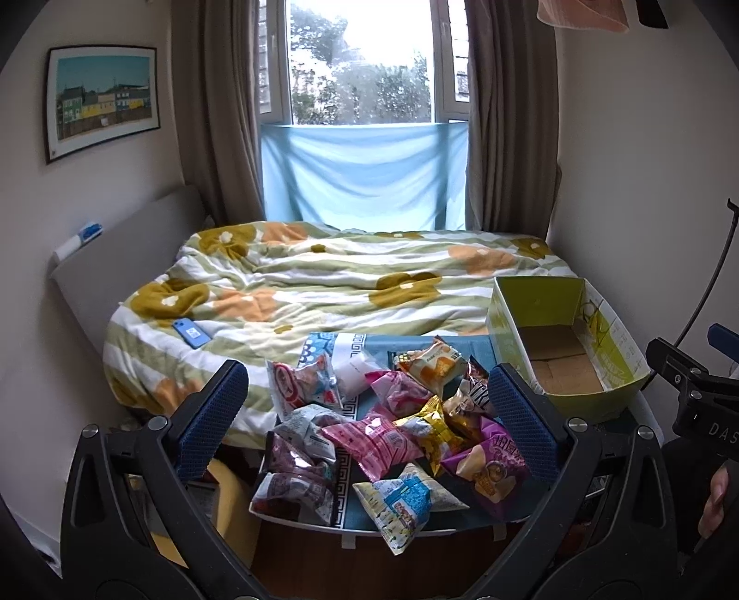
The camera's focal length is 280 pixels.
Comparing the point at <281, 204> with the point at <279, 247>, the object at greater depth is the point at <281, 204>.
Comparing how far the point at <423, 192> and the point at <480, 79> are from the camera, the nearer is the point at <480, 79>.
The point at <513, 99> lies at roughly 1.15 meters from the camera.
In the real scene, the point at <423, 192> and the point at <281, 204> are separated by 0.84 meters, point to point.
In camera coordinates, the point at <209, 170> has a depth of 1.30 meters.
Along the camera's viewing axis, the point at <332, 50> is 1.19 meters out.
